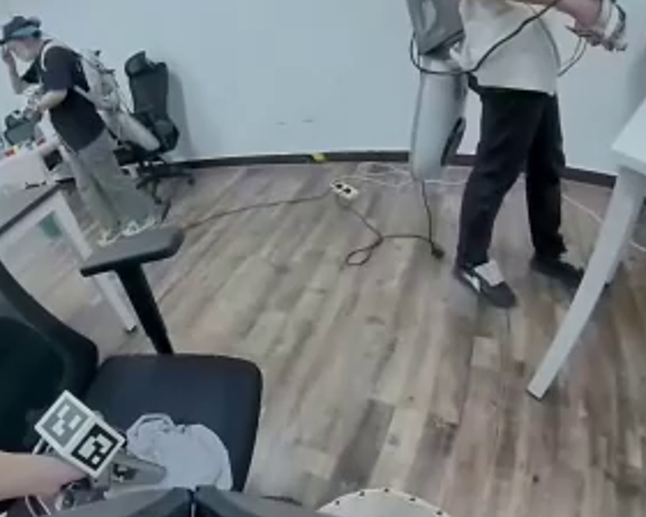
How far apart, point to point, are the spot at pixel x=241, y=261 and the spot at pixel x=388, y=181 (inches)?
44.4 in.
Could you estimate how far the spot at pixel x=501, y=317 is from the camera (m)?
1.338 m.
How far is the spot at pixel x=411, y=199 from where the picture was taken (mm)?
2106 mm.
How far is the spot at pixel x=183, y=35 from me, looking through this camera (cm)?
234.0 cm.
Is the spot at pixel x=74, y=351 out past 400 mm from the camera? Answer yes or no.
Yes.
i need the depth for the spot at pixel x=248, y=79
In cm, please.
246.9 cm.
